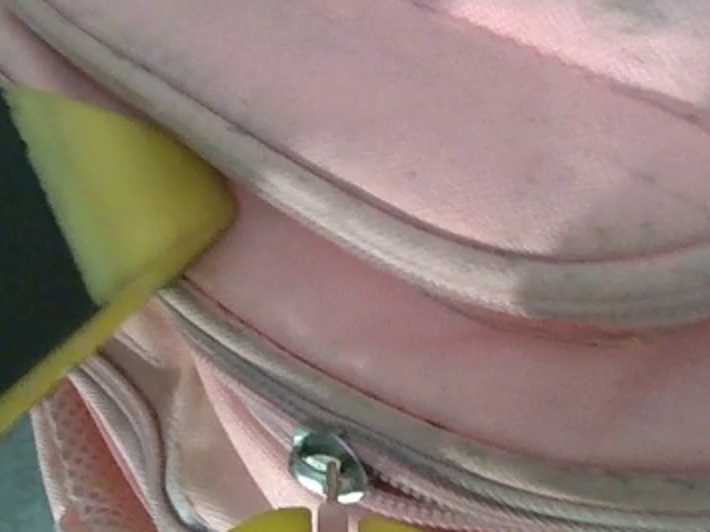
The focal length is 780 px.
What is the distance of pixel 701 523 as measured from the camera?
0.103 m

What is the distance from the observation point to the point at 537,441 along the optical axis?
111 mm

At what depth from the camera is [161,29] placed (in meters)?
0.139

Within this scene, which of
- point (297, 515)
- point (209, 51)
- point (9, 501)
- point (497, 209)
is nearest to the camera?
point (297, 515)

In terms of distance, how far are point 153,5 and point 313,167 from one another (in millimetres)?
49

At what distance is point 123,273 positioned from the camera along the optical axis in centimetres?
11.4

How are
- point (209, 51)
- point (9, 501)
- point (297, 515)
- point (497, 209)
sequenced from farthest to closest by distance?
point (9, 501) > point (209, 51) > point (497, 209) > point (297, 515)

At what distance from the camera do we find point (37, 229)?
0.110 metres

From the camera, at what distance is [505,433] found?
0.113m

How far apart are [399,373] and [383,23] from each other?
0.182 ft

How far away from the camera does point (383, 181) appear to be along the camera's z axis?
0.384ft

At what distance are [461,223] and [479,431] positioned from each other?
0.100ft

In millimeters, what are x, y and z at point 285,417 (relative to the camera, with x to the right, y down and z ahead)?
(-11, 24, 127)

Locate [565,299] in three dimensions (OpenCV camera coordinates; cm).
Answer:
(2.8, 0.4, 10.6)

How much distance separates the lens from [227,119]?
129 millimetres

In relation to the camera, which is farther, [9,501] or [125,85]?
[9,501]

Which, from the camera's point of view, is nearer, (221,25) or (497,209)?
(497,209)

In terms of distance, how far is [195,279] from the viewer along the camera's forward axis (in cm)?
13.5

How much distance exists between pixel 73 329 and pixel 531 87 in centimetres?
7.4

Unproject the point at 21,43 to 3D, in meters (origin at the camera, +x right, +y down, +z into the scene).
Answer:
(-0.069, -0.046, 0.161)

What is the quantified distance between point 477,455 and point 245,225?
2.15 inches

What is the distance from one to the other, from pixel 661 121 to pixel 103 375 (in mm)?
107
